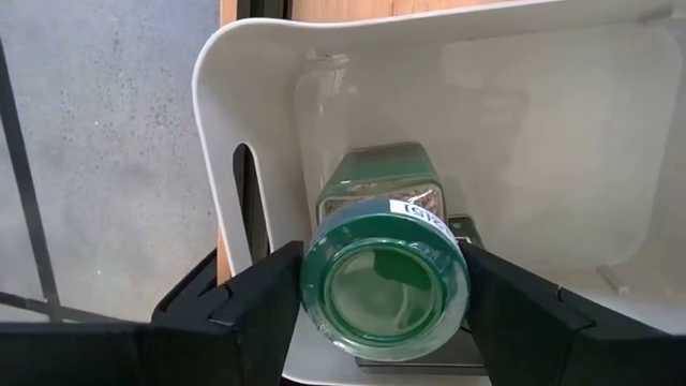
If I'm looking through this camera, how far away is the green bottle near (386,280)? I need it in cm. -> about 8.8 centimetres
Between the spot at pixel (11,135) and the spot at pixel (545,325), which is further from where the shot was taken? -> the spot at pixel (11,135)
Give me the depth of the spot at pixel (48,182). I need it in cm. -> about 128.2 centimetres
How far off is the spot at pixel (396,46) from the green bottle near (386,280)? I need it in cm. -> about 12.2 centimetres
Taking depth into account, what's the distance between the spot at pixel (449,90) and the spot at pixel (545,325)? I need it in cm. -> about 13.0 centimetres
